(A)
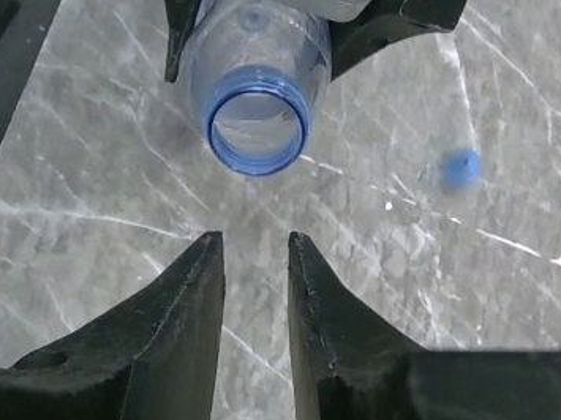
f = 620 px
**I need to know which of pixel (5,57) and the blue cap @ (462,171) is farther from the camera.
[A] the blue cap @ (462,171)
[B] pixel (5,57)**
[A]

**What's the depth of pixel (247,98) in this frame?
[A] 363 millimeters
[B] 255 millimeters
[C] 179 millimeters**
[C]

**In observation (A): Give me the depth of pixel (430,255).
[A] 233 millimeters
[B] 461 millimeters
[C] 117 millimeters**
[B]

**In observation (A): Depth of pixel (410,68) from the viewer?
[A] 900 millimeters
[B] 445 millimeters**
[B]

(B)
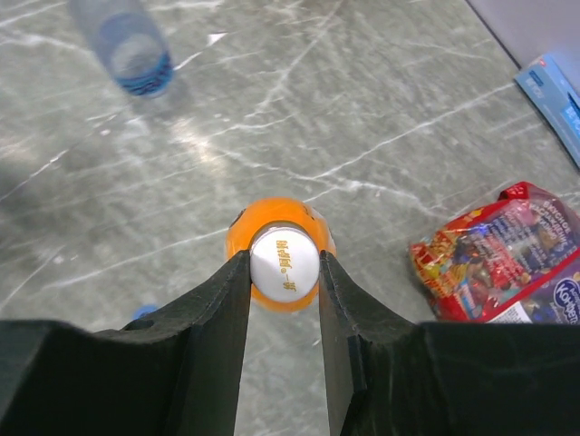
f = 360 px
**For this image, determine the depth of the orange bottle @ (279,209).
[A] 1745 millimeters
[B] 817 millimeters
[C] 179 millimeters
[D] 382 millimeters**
[C]

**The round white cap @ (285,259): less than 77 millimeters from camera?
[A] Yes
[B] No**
[B]

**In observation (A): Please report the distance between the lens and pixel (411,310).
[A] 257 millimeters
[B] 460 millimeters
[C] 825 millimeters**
[B]

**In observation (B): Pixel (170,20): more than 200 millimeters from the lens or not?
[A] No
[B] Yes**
[B]

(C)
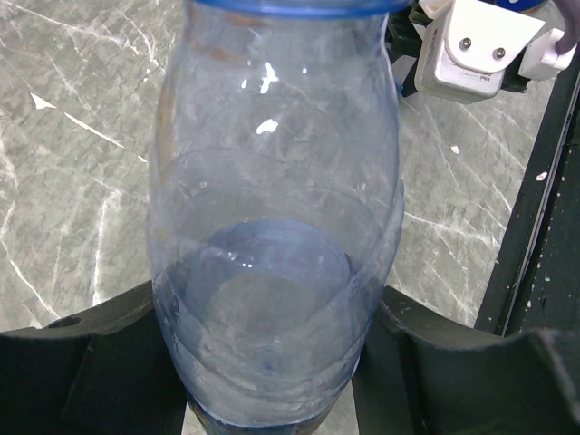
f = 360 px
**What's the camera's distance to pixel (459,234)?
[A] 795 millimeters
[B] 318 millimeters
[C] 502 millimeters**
[B]

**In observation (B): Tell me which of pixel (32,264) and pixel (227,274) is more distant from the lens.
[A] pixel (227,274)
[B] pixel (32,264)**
[B]

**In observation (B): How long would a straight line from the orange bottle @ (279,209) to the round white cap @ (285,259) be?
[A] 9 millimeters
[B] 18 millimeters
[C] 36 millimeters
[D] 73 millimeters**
[C]

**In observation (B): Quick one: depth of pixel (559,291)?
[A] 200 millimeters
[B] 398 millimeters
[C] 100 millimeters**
[B]

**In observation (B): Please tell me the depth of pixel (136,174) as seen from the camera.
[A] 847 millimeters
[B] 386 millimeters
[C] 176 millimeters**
[B]

